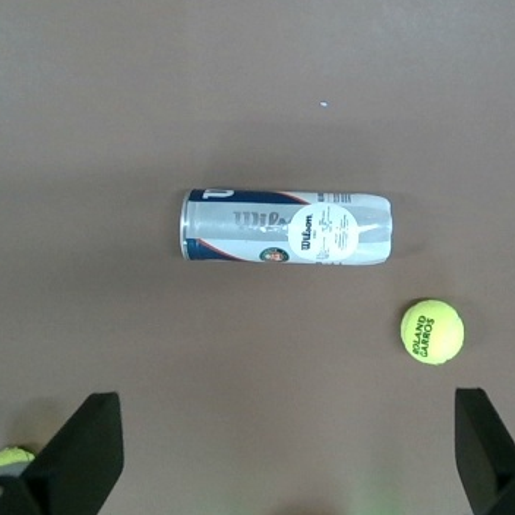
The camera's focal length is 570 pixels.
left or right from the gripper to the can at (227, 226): left
